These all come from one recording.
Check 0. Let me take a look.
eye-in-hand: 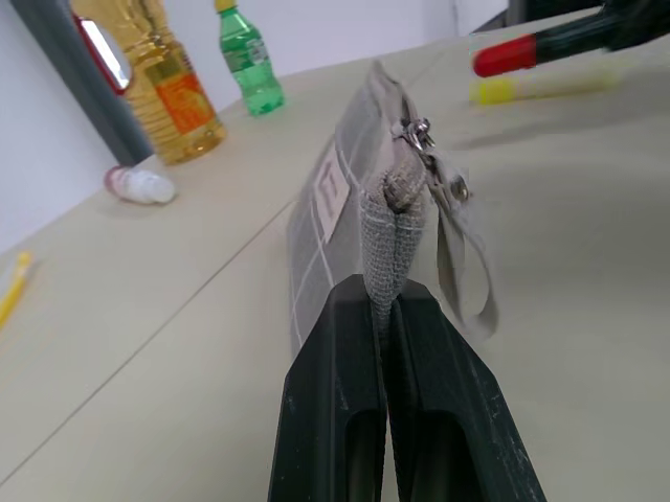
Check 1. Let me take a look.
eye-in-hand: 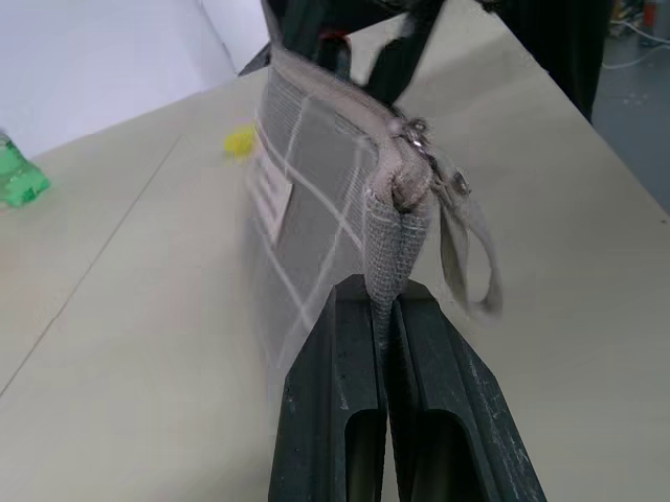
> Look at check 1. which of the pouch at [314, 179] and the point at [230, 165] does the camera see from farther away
The point at [230, 165] is farther.
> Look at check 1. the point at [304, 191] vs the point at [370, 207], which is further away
Farther: the point at [304, 191]
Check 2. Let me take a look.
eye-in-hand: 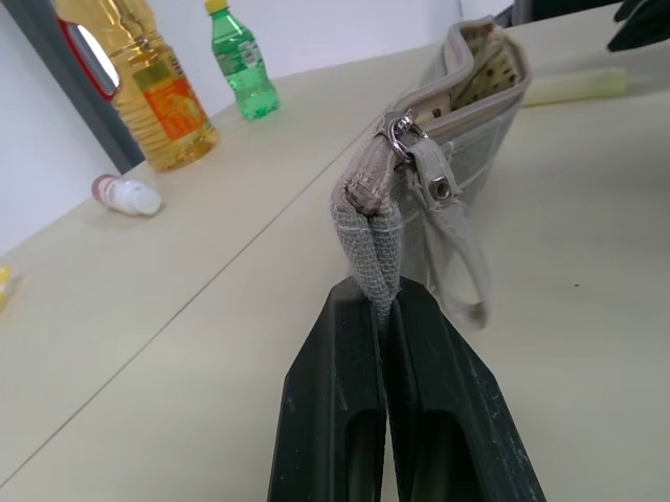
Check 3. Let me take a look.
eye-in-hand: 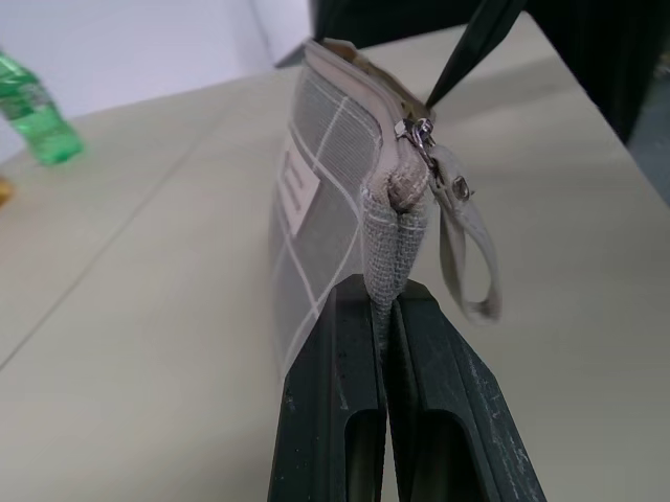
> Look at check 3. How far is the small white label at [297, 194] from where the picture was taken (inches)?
7.3 inches from the camera.
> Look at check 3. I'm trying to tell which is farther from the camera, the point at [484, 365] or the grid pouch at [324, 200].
the grid pouch at [324, 200]
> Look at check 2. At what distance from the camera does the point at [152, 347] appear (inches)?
Maybe 9.4 inches.
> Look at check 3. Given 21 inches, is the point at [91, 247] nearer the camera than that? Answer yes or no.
Yes.
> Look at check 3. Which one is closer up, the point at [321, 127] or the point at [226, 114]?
The closer one is the point at [321, 127].
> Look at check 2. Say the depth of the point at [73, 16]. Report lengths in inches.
The point at [73, 16] sits about 16.6 inches away.
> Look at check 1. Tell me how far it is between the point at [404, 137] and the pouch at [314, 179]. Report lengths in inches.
Approximately 2.8 inches.
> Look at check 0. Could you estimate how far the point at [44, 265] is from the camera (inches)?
Maybe 15.7 inches.
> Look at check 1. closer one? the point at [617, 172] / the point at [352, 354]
The point at [352, 354], by the look of it.
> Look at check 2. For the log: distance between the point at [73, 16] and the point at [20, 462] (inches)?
Looks like 16.8 inches.
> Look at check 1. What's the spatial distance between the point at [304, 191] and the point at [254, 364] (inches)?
Best guess: 3.2 inches.
